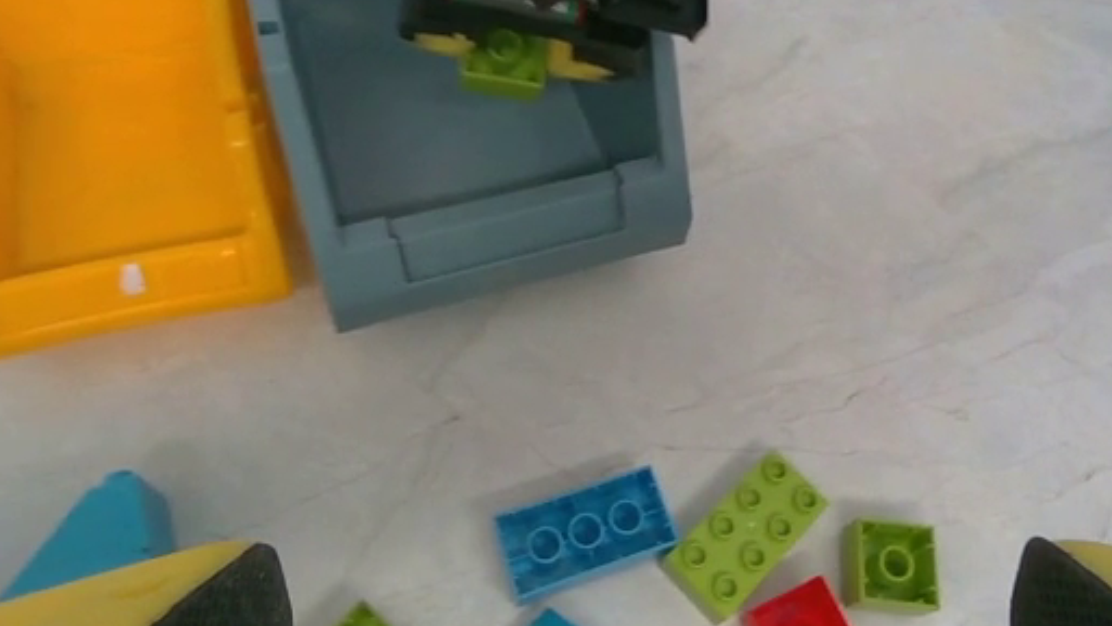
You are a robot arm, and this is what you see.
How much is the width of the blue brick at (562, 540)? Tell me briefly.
Roughly 3.1 cm.

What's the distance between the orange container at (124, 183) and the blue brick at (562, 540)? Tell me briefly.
Around 25.7 cm.

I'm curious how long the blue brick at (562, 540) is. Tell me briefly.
I make the blue brick at (562, 540) about 6.3 cm.

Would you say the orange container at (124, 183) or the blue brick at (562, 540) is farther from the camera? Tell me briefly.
It would be the orange container.

